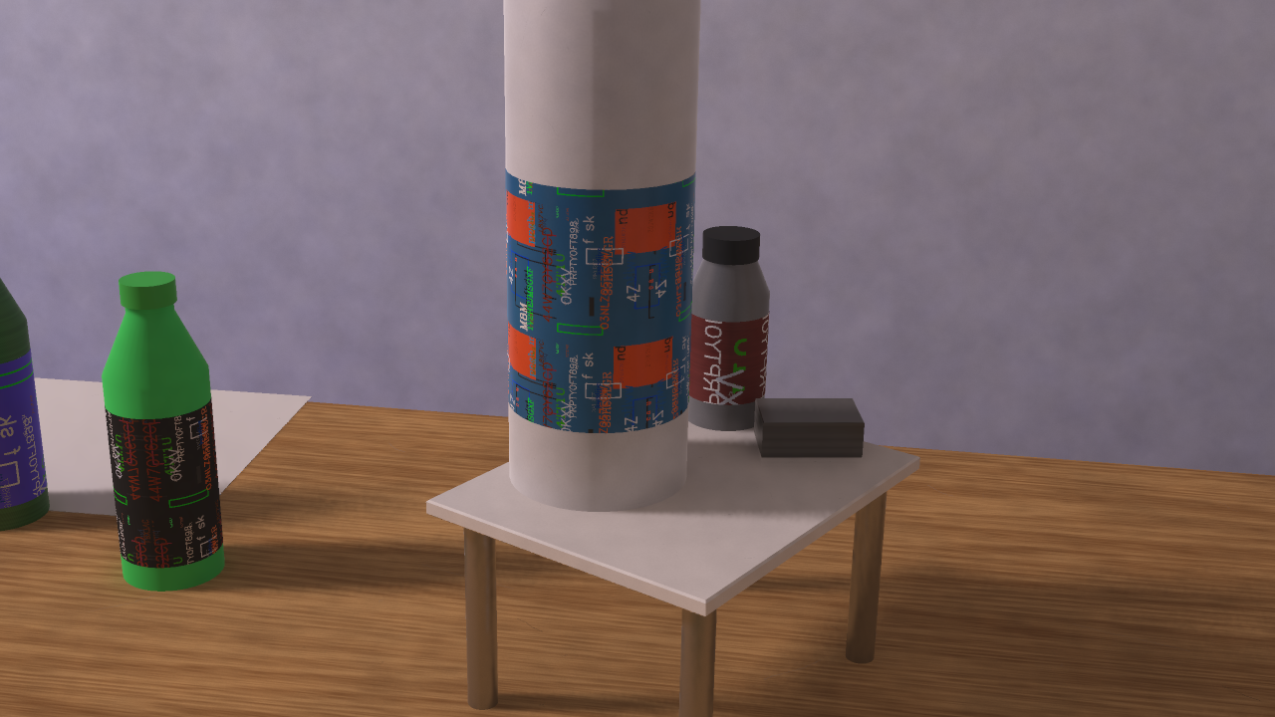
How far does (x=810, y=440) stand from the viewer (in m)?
0.788

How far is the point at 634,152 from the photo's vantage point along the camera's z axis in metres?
0.672

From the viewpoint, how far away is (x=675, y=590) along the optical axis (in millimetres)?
656

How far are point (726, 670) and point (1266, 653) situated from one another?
11.65 inches

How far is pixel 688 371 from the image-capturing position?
29.19 inches

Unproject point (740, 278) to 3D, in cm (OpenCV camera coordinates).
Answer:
(5.3, -4.2, 80.0)

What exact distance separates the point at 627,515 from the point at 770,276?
0.721 meters

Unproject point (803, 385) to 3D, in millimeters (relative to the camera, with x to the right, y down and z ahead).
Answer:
(155, 26, 1448)

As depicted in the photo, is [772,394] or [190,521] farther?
[772,394]

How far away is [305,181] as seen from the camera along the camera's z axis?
57.44 inches

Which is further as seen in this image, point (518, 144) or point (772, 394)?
point (772, 394)

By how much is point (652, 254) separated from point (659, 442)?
9.3cm

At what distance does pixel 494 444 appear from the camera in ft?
3.588

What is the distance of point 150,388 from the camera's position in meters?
0.842

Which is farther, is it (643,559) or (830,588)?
(830,588)

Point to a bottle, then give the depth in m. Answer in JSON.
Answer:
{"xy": [728, 331], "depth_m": 0.804}

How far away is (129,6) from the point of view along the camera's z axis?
1429 millimetres

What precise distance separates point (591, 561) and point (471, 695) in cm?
13.7
